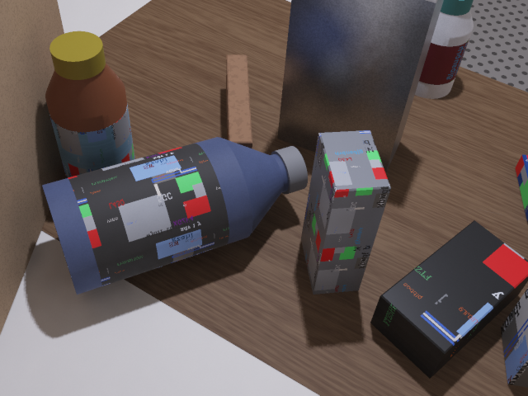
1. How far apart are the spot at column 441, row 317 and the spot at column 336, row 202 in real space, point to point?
9.3cm
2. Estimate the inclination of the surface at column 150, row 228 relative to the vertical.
35°
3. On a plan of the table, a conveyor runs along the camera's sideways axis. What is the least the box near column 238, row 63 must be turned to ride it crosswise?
7°
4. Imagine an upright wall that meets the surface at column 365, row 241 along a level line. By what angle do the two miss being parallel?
0°
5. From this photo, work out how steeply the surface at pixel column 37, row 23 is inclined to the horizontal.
90°
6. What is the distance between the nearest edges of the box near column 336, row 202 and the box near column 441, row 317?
2.1cm
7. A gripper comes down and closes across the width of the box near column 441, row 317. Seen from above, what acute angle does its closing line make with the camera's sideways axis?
45°
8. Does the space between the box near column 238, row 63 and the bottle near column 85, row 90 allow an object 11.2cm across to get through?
No
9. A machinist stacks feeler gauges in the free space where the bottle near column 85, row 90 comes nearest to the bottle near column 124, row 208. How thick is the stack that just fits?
1.3cm
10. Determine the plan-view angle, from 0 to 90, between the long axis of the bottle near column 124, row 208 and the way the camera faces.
61°
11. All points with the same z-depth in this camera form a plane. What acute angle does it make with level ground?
41°
